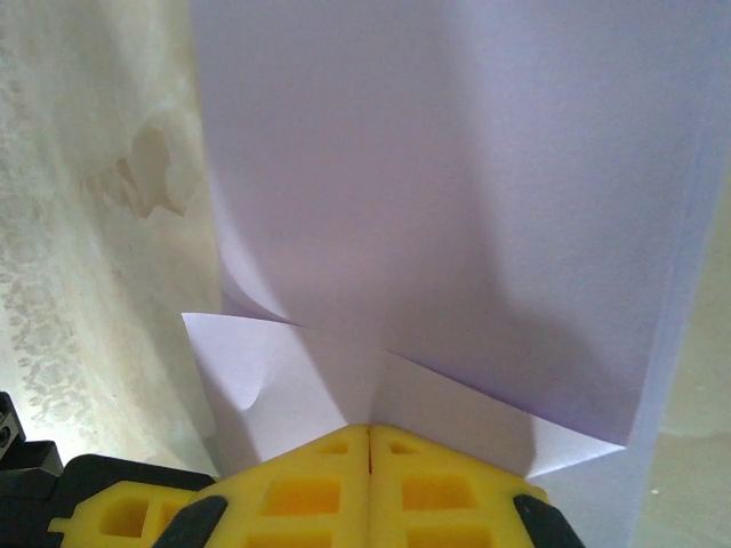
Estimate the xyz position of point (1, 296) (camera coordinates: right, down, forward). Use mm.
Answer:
(-310, 15, 379)

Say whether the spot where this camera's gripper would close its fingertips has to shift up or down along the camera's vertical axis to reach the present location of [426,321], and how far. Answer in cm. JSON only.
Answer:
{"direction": "up", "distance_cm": 2.8}

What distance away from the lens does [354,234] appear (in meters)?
0.09

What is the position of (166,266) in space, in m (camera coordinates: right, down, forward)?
(-0.064, -0.004, 0.145)

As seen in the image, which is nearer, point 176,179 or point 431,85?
point 431,85

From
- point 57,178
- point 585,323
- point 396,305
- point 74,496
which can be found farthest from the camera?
point 57,178

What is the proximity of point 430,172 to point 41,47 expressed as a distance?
0.19 metres

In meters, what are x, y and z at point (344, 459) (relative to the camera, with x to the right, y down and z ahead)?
(-0.004, 0.030, 0.075)

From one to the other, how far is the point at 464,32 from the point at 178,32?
0.268ft

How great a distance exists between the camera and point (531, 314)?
0.213 feet

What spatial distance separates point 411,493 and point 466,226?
1.70 inches

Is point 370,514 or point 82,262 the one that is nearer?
point 370,514

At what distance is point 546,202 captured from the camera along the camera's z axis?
0.197ft

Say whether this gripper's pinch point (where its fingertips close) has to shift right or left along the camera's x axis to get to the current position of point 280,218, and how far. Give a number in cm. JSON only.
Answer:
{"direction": "left", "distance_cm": 1.9}

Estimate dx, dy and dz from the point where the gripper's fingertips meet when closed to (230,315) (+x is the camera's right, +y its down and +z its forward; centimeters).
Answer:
(-3.8, -2.5, 2.9)

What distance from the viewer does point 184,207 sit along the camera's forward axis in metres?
0.13

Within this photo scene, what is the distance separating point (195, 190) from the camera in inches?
4.79

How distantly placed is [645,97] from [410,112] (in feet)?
0.11

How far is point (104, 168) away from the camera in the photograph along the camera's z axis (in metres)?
0.16

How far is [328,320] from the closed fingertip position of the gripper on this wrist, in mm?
28

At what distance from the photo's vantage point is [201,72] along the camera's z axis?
0.353ft

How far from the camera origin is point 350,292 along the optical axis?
0.09 m

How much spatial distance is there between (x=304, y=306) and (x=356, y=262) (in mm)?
20

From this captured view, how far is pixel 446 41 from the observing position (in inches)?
2.54

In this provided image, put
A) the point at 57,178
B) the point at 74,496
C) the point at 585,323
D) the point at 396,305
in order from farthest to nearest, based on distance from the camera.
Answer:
1. the point at 57,178
2. the point at 74,496
3. the point at 396,305
4. the point at 585,323
